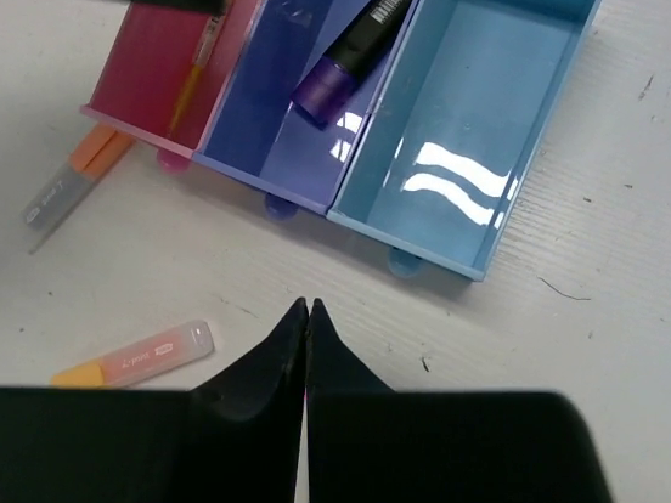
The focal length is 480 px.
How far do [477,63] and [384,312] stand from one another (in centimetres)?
15.5

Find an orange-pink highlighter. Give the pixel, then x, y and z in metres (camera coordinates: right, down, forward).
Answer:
[134,356], at (-0.129, 0.067, 0.301)

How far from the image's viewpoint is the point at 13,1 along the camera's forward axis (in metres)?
0.362

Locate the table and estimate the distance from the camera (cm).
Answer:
(620, 322), 25.4 cm

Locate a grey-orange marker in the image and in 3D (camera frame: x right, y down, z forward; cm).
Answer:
(67, 185), at (-18.5, -4.6, 32.4)

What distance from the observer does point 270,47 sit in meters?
0.256

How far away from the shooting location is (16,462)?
3.0 centimetres

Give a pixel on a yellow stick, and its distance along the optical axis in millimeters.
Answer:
(201, 61), 313 millimeters

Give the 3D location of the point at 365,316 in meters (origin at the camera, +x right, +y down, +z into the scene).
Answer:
(0.018, 0.039, 0.283)

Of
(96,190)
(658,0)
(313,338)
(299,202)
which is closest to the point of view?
(313,338)

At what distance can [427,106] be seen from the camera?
0.283 meters

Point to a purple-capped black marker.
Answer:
(360, 49)

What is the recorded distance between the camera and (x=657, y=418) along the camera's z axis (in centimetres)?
24.6

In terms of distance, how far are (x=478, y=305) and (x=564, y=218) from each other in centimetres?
6.8

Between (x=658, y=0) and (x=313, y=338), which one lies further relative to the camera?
(x=658, y=0)

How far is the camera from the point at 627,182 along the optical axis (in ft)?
0.849

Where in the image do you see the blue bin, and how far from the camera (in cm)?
(280, 141), 30.1 cm

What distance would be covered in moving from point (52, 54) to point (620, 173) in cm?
39.1

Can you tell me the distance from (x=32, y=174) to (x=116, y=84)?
136mm

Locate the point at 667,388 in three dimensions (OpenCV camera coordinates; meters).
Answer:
(0.173, 0.071, 0.246)

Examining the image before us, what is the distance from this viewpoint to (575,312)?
259 millimetres

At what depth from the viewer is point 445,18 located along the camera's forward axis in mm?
270

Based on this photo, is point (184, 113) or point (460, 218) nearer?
point (460, 218)
